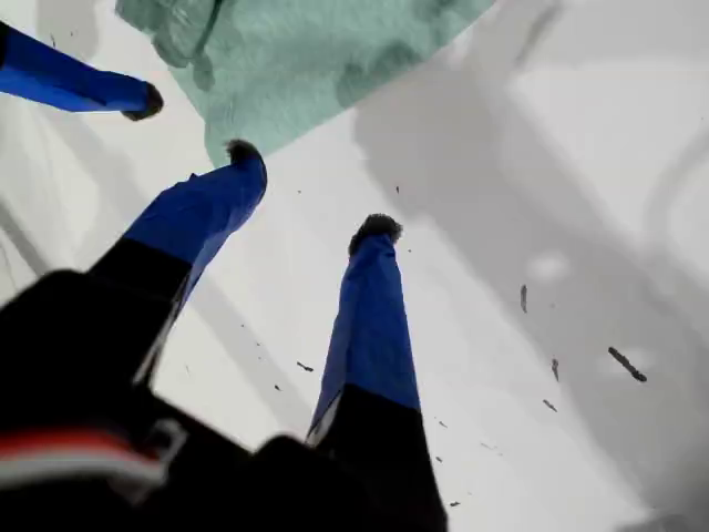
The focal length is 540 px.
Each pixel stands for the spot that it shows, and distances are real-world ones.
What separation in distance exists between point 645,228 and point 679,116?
0.112 feet

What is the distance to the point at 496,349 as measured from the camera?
0.214 metres

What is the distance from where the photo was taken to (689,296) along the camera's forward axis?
0.168 metres

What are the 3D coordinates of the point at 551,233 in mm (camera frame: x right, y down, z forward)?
(67, -11, 182)

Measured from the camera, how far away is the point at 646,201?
0.161 m

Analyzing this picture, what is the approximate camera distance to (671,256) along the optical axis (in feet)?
0.541

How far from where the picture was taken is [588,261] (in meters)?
0.179

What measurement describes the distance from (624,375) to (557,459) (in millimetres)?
50

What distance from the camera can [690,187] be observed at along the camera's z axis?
153 millimetres

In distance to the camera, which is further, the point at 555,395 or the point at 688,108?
the point at 555,395

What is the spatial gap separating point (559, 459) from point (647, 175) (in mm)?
120

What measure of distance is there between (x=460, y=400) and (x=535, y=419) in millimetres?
32

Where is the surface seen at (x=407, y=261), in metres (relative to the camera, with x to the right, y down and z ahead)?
(0.023, -0.002, 0.221)

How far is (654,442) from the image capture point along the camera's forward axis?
0.195 meters

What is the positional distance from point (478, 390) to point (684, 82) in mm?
135

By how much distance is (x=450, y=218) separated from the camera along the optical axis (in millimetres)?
202

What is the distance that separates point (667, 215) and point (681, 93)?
3.5cm

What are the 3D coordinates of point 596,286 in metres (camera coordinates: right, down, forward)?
(0.082, 0.007, 0.182)

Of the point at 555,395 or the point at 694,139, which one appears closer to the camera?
the point at 694,139

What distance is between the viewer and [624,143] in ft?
0.517
